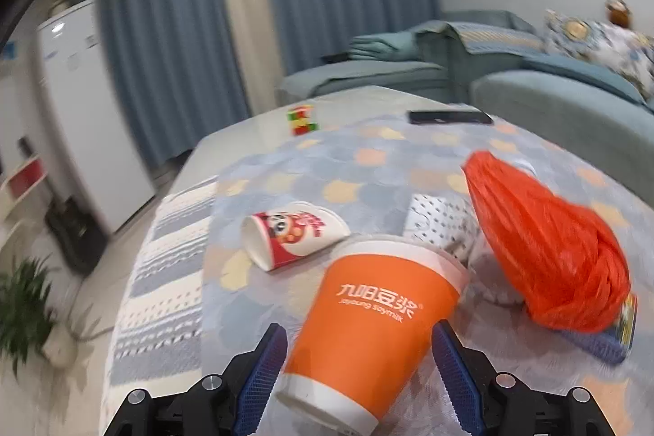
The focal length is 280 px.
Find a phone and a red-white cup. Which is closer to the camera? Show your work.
Phone: at (424, 116), depth ≈ 48.4 cm
Red-white cup: at (276, 237), depth ≈ 21.7 cm
Comparison: 21.7 < 48.4
Answer: red-white cup
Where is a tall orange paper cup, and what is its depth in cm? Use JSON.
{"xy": [383, 292], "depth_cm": 14.4}
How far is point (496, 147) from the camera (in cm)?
36.9
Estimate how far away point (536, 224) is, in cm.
11.3
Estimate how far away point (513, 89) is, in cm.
83.0
